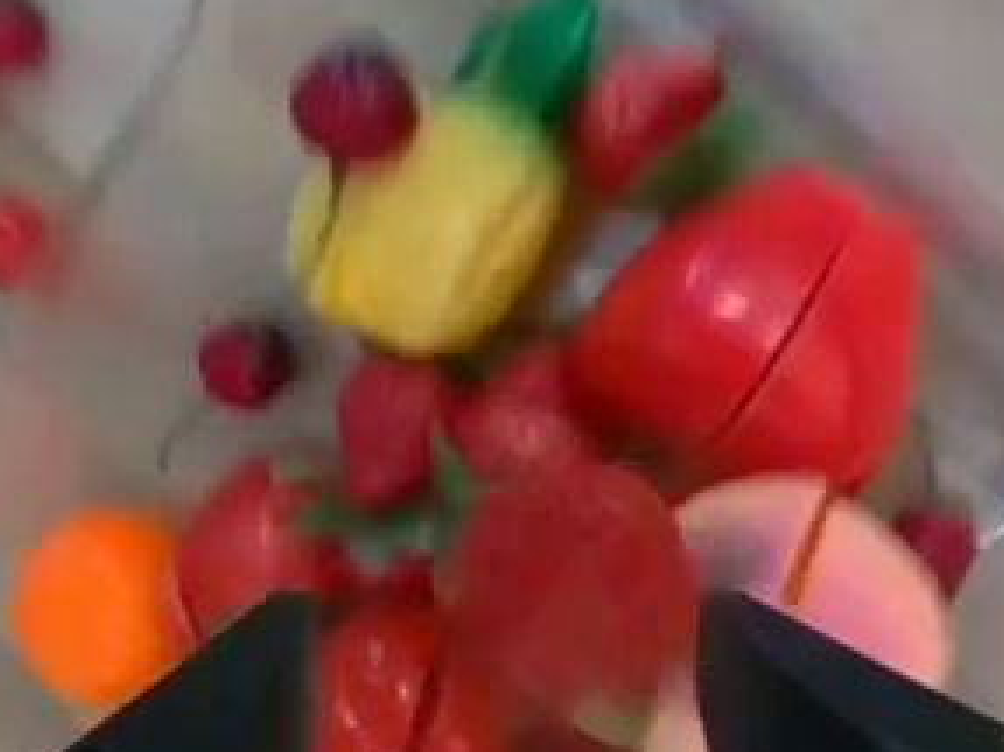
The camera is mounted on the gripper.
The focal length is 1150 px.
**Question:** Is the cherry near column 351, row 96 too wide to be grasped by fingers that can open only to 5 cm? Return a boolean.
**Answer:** false

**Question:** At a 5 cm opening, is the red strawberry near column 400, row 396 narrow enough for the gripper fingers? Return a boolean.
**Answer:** true

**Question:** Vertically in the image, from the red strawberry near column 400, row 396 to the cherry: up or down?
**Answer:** up

